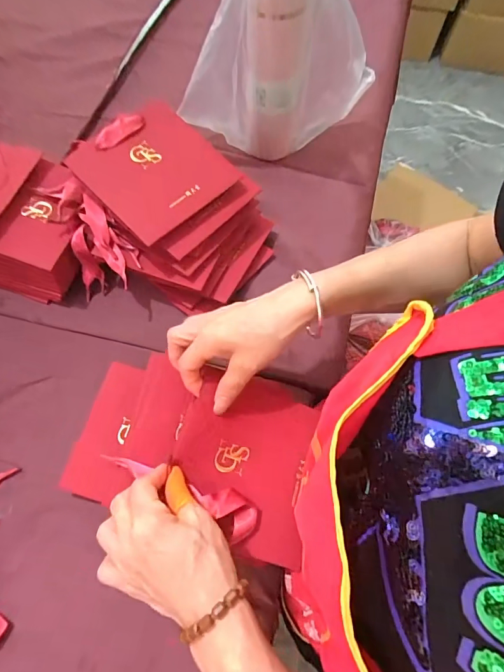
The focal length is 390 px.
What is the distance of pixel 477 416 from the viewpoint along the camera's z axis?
0.533 ft

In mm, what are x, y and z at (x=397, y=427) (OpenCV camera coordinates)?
(71, 45, 190)

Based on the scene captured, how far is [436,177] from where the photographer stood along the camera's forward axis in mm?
1894

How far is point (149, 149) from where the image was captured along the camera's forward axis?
43.1cm

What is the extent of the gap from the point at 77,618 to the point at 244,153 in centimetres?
61.2

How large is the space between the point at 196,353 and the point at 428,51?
2.466 meters

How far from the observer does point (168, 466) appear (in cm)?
32.6

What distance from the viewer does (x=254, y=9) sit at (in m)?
0.409

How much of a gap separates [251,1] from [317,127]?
209mm

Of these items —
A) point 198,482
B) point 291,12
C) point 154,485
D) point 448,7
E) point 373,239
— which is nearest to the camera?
point 154,485

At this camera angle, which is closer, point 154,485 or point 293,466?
point 154,485

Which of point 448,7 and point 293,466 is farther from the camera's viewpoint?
point 448,7

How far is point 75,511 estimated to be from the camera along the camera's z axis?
40.5 centimetres

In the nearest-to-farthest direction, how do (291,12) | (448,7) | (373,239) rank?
(291,12)
(373,239)
(448,7)

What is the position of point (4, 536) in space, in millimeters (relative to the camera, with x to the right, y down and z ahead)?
(-252, 204, 395)

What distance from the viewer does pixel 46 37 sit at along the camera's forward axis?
669 mm

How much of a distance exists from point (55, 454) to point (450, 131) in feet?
7.566

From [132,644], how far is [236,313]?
0.326 m

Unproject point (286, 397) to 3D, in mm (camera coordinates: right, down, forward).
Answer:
(35, 61, 389)

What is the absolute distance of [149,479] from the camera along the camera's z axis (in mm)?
303

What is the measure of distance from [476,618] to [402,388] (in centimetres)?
9.3

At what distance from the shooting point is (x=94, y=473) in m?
0.396

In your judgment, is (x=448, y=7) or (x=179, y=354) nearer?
(x=179, y=354)
